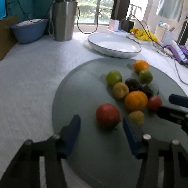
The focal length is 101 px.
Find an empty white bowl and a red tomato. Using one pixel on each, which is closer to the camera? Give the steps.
Empty white bowl: pixel (115, 45), depth ≈ 32.2 cm
Red tomato: pixel (107, 114), depth ≈ 11.3 cm
Compare the depths: 11.3 < 32.2
Closer: red tomato
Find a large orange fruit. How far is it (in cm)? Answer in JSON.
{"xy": [135, 101], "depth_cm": 13.2}
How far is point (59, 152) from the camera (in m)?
0.06
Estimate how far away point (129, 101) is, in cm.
13.5
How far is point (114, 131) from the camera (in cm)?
12.5
